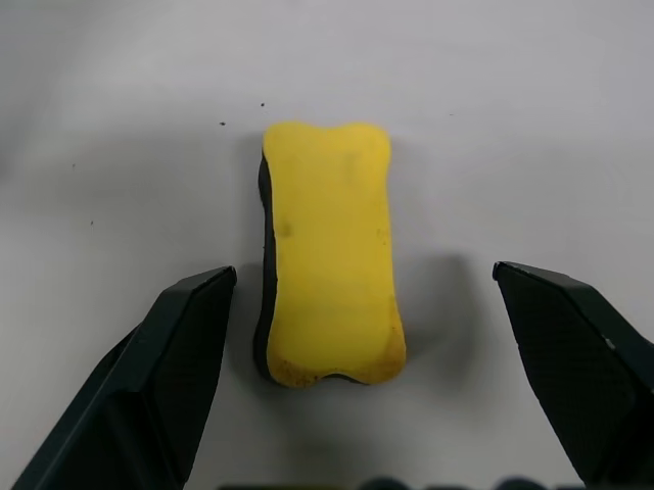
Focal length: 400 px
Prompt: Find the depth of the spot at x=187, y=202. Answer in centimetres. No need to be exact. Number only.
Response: 11

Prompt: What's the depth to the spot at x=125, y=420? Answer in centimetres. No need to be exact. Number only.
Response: 6

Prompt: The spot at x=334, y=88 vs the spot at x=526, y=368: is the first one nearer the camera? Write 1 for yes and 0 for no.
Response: 0

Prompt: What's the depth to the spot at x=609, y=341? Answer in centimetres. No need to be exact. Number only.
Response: 6

